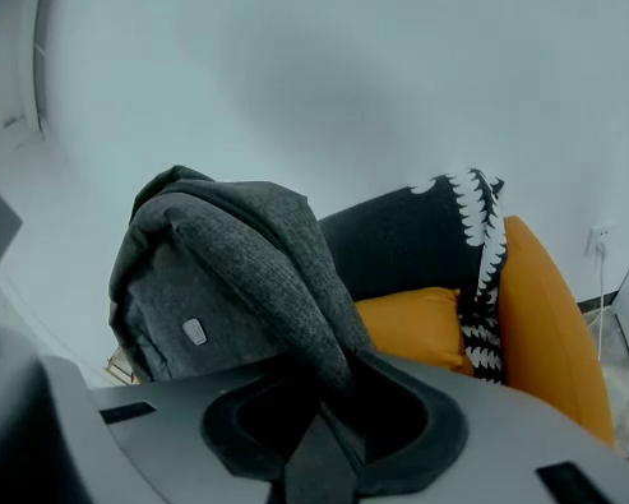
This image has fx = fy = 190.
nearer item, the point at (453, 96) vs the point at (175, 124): The point at (453, 96)
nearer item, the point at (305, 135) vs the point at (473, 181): The point at (473, 181)
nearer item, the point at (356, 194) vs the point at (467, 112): The point at (467, 112)
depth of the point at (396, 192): 13.1 in
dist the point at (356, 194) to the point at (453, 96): 9.8 in
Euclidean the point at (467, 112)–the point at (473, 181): 4.5 in
